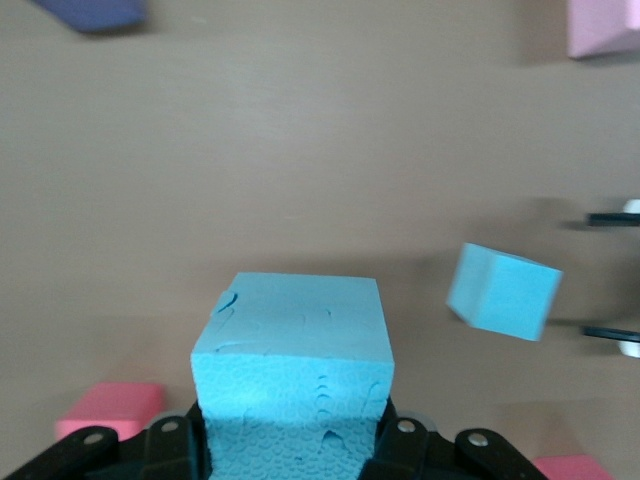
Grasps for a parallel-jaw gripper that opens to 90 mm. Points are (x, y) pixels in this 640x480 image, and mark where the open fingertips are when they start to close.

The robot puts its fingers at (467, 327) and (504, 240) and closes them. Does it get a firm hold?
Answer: Yes

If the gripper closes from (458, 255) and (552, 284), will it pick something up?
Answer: Yes

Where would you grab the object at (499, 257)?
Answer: [[490, 333], [514, 239]]

